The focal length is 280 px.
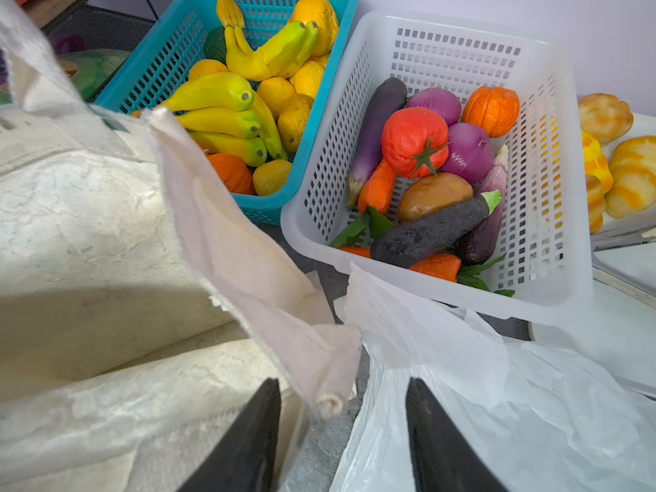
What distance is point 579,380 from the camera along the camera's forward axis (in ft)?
0.74

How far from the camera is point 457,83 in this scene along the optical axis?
39.5 cm

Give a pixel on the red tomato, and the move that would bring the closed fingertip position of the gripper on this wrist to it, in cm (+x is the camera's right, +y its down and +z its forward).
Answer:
[413,140], offset (8.8, -15.3, 19.1)

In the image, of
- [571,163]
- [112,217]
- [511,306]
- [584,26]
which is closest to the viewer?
[112,217]

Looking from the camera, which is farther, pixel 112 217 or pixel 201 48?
pixel 201 48

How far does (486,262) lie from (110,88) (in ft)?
1.53

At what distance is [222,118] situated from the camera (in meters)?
0.32

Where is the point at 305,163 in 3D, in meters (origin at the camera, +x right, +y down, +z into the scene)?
(-0.020, -0.073, 0.259)

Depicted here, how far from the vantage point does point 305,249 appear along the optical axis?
0.784ft

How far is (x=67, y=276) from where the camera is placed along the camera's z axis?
171 mm

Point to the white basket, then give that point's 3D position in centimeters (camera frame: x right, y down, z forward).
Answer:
(562, 178), at (23.4, -6.3, 26.1)

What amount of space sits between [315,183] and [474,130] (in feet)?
0.68

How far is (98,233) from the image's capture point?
0.16m

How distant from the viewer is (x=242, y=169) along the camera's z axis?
33.1 centimetres

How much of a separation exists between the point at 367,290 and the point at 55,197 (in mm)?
183

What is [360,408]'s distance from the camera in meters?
0.28

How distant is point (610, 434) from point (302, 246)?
28.8 cm

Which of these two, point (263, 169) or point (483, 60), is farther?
point (483, 60)

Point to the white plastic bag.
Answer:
(499, 405)

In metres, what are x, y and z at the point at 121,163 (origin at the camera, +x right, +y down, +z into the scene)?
(-0.096, -0.036, 0.133)
